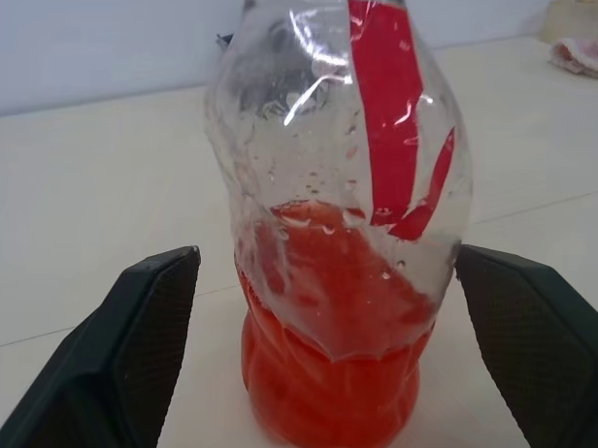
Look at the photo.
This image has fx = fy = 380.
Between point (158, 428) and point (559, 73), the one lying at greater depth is point (559, 73).
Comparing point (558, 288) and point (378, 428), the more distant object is point (378, 428).
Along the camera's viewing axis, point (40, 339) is 17.9 cm out.
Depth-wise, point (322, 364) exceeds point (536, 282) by 2.1 cm.
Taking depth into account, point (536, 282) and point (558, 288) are 0.4 cm apart.
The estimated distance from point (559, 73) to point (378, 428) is 50.1 cm.
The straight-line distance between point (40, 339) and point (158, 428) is 14.6 cm.
